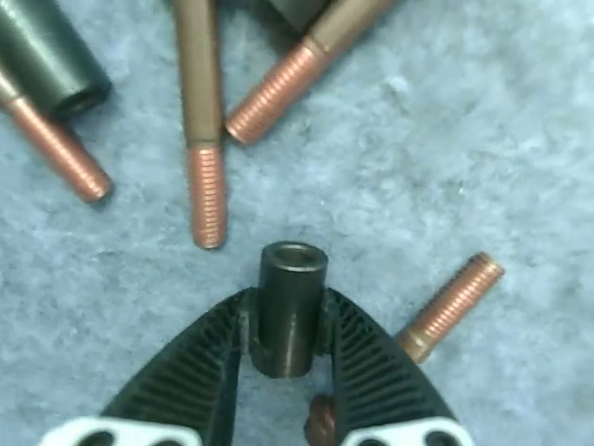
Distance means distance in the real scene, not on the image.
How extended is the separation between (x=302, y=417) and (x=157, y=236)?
75 millimetres

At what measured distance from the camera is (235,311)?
11.1cm

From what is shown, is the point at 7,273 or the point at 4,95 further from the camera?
the point at 7,273

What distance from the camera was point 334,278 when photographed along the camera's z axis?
12.1 cm

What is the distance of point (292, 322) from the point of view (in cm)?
10.5

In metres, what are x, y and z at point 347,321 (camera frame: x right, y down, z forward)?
(0.010, 0.025, 0.107)

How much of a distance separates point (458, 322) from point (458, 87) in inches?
2.60

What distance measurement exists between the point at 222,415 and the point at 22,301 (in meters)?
0.084

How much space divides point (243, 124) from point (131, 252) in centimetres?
5.2

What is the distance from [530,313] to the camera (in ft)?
0.397

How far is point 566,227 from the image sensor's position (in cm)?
11.2

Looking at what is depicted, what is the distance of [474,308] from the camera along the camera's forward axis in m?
0.121

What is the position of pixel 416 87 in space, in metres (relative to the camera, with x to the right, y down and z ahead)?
(0.027, -0.033, 0.103)

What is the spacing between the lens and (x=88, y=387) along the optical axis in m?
0.138

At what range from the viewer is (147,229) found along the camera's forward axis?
0.389 ft

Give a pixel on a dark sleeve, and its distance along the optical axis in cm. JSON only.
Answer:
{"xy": [292, 274], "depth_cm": 10.1}

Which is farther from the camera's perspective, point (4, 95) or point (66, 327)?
point (66, 327)
